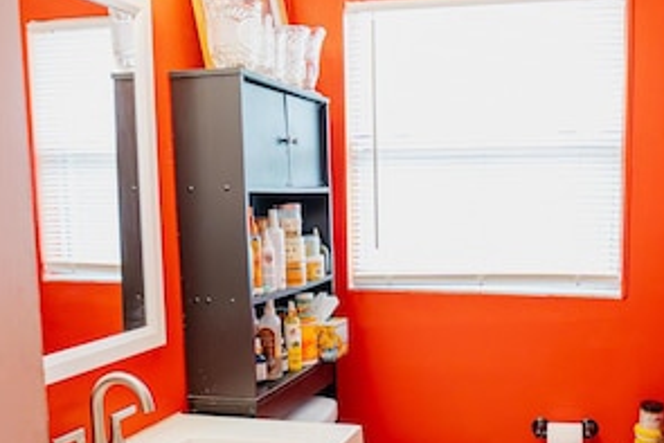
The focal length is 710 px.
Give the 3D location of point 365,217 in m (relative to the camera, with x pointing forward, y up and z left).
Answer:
(2.50, 0.01, -0.13)

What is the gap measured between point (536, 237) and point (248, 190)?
973 millimetres

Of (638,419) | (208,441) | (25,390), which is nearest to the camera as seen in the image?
(25,390)

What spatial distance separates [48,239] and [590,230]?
61.9 inches

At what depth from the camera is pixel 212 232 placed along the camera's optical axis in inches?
76.3

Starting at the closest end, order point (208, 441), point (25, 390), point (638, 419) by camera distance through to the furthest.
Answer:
point (25, 390) → point (208, 441) → point (638, 419)

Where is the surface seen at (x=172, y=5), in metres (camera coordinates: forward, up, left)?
(1.98, 0.55, 0.39)

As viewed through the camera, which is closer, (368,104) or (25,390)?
(25,390)

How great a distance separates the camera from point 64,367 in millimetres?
1545

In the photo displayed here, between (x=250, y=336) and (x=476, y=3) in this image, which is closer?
(x=250, y=336)

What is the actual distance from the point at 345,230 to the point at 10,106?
175 cm

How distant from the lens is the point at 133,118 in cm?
185

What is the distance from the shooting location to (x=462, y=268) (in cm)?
238

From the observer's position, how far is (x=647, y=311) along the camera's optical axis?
7.12 feet

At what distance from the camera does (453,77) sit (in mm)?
2378

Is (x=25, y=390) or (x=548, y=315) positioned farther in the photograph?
(x=548, y=315)

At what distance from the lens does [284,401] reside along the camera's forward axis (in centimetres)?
216

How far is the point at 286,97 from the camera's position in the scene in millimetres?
2172

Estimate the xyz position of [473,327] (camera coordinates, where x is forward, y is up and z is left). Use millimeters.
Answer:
(2362, -365, -493)

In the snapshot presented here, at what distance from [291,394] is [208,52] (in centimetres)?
101

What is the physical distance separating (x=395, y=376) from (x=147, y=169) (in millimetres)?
1123

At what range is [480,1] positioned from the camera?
2338mm

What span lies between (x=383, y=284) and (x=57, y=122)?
3.96 ft
